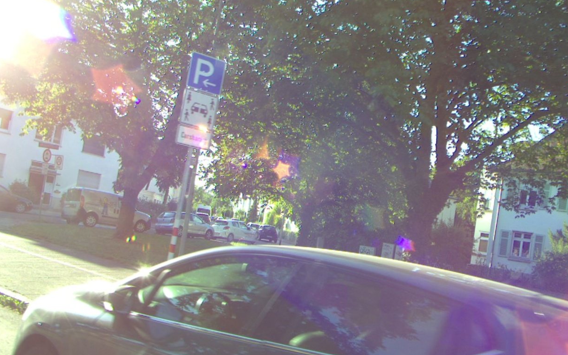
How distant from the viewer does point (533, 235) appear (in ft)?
94.1

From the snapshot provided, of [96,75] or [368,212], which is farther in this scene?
[368,212]

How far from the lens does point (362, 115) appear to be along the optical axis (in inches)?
393

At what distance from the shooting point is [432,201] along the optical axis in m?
10.4

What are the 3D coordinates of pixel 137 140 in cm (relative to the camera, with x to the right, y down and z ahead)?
(-494, -120, 1636)

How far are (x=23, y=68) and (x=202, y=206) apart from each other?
143 ft

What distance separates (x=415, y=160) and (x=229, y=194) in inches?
538

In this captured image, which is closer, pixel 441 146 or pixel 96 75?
pixel 441 146

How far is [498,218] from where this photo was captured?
99.2ft

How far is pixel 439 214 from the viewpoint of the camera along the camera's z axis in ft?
34.9

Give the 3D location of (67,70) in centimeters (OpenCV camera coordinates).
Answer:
(-605, -288, 1381)

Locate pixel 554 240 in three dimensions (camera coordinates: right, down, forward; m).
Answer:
(16.64, 3.72, 26.85)

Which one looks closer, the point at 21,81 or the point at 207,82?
the point at 207,82

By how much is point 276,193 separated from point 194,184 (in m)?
13.2

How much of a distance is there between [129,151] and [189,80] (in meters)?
11.6

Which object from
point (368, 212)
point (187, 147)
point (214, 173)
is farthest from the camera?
point (214, 173)

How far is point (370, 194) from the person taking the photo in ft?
73.8

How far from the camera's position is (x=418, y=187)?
1043 centimetres

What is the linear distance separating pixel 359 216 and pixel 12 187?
2228 centimetres

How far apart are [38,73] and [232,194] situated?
12.2 m

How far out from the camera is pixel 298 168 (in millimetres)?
16986

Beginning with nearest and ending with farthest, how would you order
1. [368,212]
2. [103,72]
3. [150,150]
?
[103,72] → [150,150] → [368,212]

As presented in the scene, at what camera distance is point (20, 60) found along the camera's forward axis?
48.2ft
